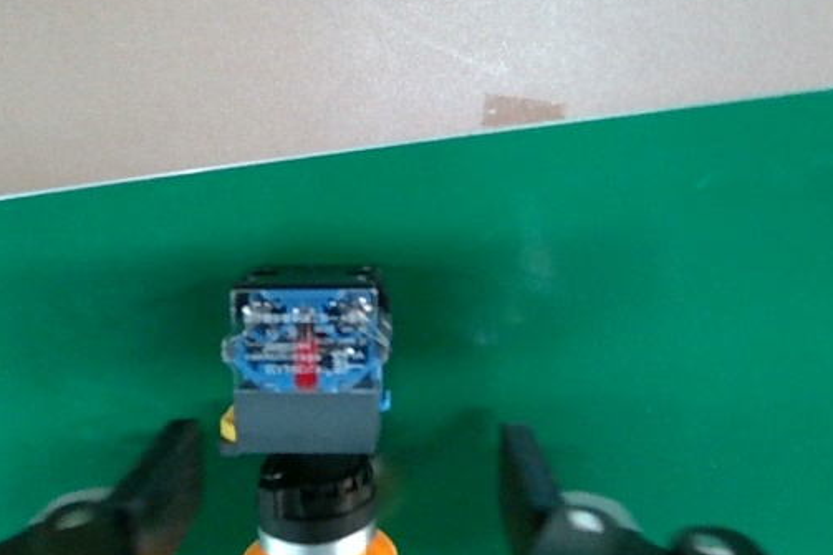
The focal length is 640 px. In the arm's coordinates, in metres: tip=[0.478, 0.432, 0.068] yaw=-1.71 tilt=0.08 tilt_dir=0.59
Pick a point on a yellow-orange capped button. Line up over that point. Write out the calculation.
Yellow-orange capped button: at (307, 373)
Spot straight below the gripper: (354, 449)
Error right in the picture ~ -0.008 m
Error up in the picture ~ 0.026 m
Picture right, in the arm's axes = (cos(yaw), sin(yaw)) = (cos(-1.71), sin(-1.71)) = (-0.139, -0.990)
Picture up, in the arm's axes = (-sin(yaw), cos(yaw)) = (0.990, -0.139)
Move = error right * picture right + error up * picture up = -0.008 * (-0.139, -0.990) + 0.026 * (0.990, -0.139) = (0.027, 0.004) m
Target = tip + move = (0.478, 0.432) + (0.027, 0.004) = (0.505, 0.436) m
Length of the move = sqrt(0.027**2 + 0.004**2) = 0.027 m
Lined up before the move (within 0.02 m)? 0.027 >= 0.02, so no
